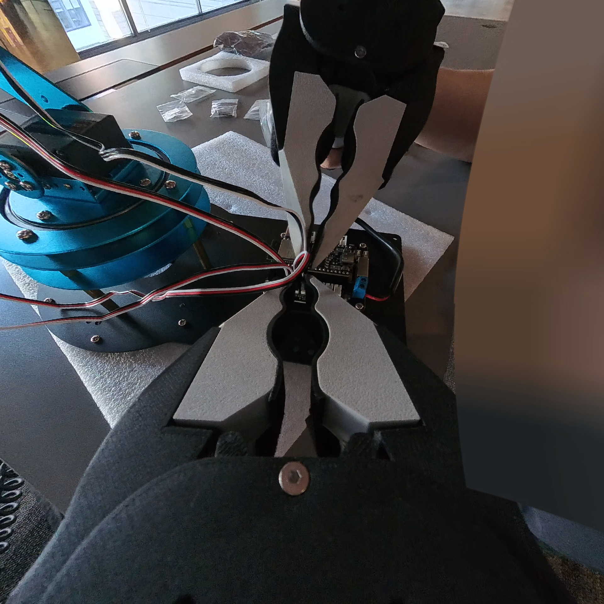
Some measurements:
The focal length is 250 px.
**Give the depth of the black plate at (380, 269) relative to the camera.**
19.9 centimeters.

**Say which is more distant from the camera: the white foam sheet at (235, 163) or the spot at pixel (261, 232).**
The white foam sheet at (235, 163).

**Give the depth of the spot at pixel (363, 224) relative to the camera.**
22.4 centimeters.

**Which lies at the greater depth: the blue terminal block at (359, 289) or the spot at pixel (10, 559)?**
The spot at pixel (10, 559).

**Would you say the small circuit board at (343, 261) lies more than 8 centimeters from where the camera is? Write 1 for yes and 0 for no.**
1

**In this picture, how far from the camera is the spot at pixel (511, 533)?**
4.6 centimeters.

